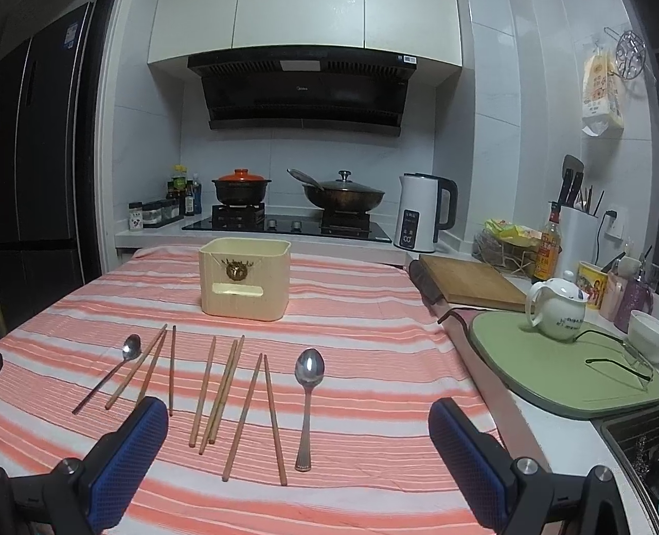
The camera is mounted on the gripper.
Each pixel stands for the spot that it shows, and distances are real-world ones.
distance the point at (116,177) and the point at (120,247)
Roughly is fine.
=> Just about 11 in.
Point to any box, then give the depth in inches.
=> (245,277), 21 in
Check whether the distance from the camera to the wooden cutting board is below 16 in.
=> no
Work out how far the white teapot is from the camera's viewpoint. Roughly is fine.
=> Somewhere near 16 in.
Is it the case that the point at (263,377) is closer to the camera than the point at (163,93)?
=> yes
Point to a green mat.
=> (560,375)
